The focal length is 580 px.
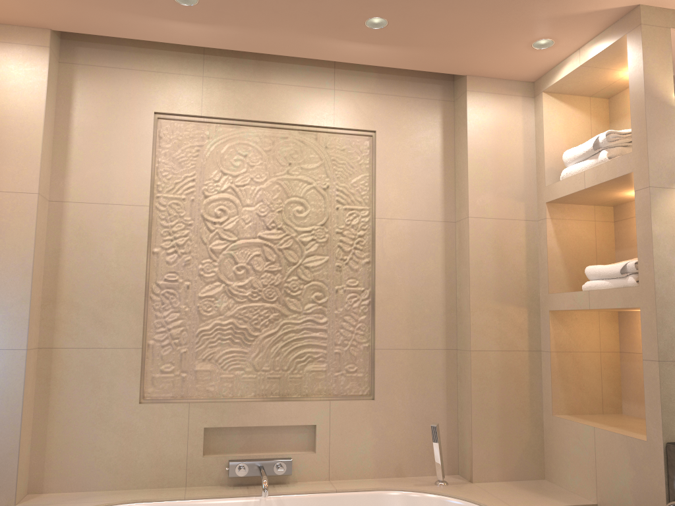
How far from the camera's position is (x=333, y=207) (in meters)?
2.88

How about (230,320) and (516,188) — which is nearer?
(230,320)

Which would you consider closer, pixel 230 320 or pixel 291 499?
pixel 291 499

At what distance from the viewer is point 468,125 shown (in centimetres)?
289

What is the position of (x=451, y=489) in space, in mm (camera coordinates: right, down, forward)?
(500, 1041, 2568)

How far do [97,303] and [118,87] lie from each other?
99cm

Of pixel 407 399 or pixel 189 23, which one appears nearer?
pixel 189 23

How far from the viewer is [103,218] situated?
261cm

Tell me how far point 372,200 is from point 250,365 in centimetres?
99

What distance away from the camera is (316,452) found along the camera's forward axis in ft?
8.84

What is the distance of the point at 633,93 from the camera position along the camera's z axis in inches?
89.7

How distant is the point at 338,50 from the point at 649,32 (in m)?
1.27

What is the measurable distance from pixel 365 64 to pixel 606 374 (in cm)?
189

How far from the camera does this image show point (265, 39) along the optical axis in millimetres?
2582

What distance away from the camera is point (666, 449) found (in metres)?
2.05

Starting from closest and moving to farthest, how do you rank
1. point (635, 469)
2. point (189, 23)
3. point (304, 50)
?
1. point (635, 469)
2. point (189, 23)
3. point (304, 50)

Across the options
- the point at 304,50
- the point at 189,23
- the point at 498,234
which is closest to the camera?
the point at 189,23

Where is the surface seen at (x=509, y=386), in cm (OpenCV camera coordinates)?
(82, 63, 278)

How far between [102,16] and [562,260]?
2328 mm

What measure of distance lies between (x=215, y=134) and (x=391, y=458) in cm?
176

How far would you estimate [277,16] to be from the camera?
93.9 inches

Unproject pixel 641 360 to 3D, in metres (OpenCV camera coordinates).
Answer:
(1.40, 0.49, 2.70)

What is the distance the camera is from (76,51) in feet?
8.75
